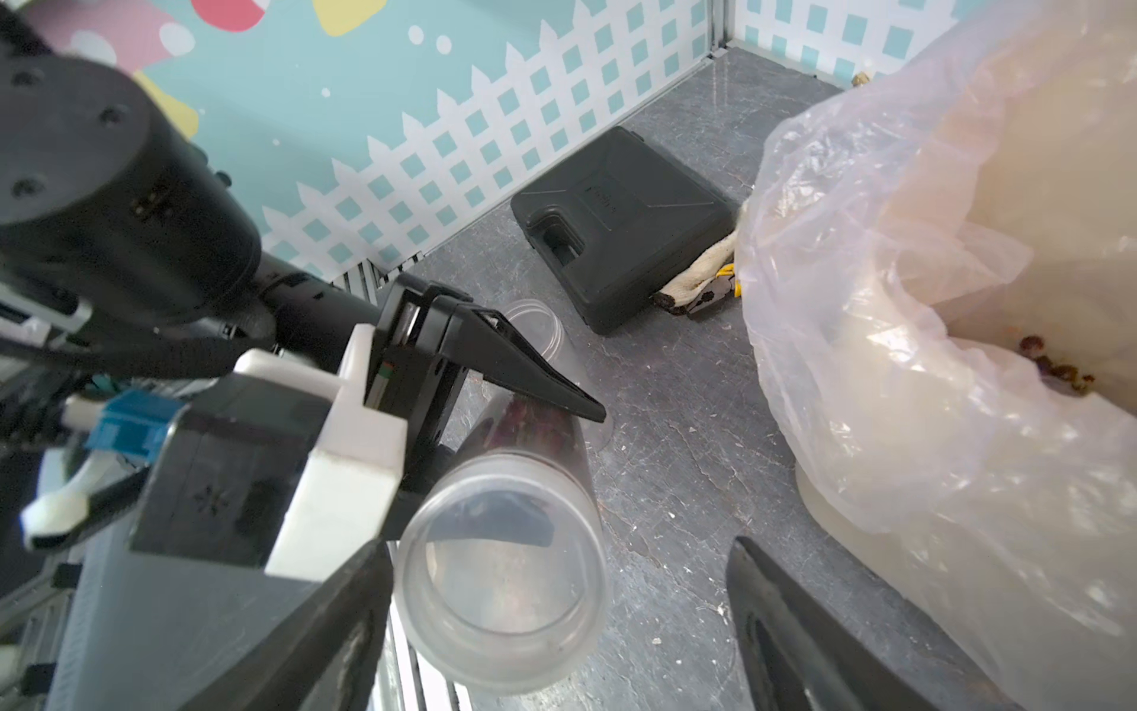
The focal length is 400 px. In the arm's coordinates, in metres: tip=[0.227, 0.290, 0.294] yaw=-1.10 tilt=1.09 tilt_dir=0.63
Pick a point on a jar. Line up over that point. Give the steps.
Jar: pixel (523, 475)
Spot straight below the gripper: (569, 574)
Gap right in the picture ≈ -0.007 m
Gap up in the picture ≈ 0.019 m
Picture right, in the arm's axes = (cos(yaw), sin(yaw)) = (cos(-1.10), sin(-1.10)) = (0.454, -0.891)
Picture up, in the arm's axes = (-sin(yaw), cos(yaw)) = (0.891, 0.454)
Move = gap right × picture right + gap up × picture up = -0.007 × (0.454, -0.891) + 0.019 × (0.891, 0.454) = (0.014, 0.015) m
Target = tip + move = (0.227, 0.290) + (0.014, 0.015) = (0.241, 0.305) m
Length of the move = √(0.014² + 0.015²) = 0.021 m
Already lined up (within 0.02 m)? 0.021 ≥ 0.02, so no
